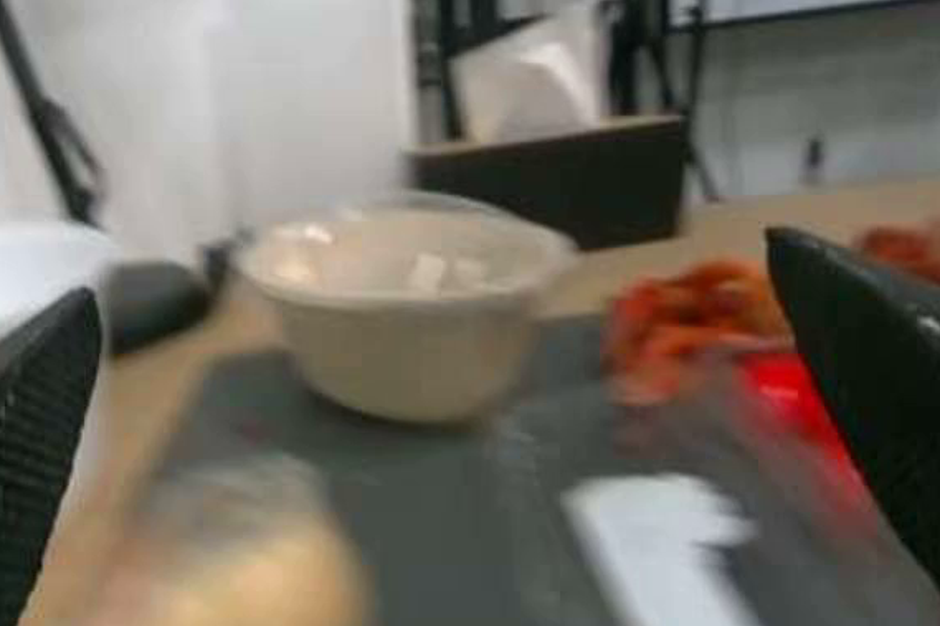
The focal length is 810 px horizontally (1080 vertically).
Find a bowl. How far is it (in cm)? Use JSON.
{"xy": [403, 311], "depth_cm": 39.1}
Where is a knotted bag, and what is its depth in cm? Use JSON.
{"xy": [230, 620], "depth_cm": 21.2}
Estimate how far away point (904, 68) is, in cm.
276.1
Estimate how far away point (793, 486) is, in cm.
30.0
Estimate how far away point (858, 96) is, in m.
2.784
